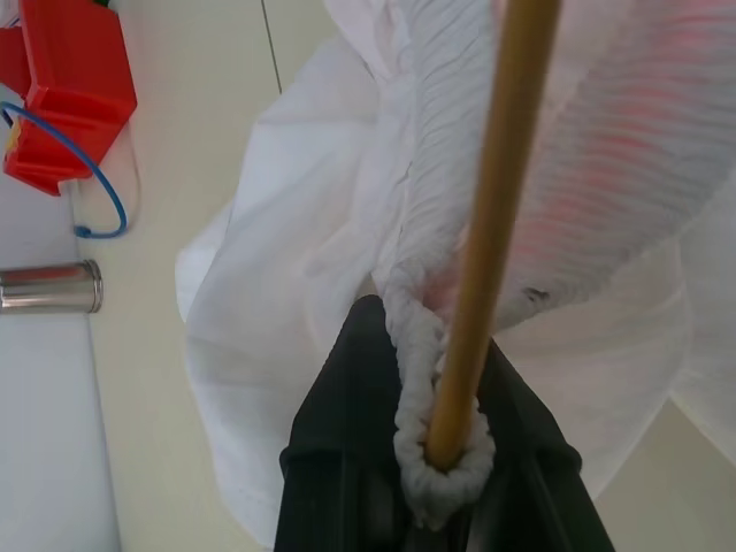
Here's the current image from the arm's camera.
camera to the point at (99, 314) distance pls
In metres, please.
0.512 m

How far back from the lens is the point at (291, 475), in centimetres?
5.6 cm

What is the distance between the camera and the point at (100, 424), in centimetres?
52.2 cm

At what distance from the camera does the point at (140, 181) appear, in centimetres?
41.3 cm

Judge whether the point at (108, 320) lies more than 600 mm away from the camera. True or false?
false

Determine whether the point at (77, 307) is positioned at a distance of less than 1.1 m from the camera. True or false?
true

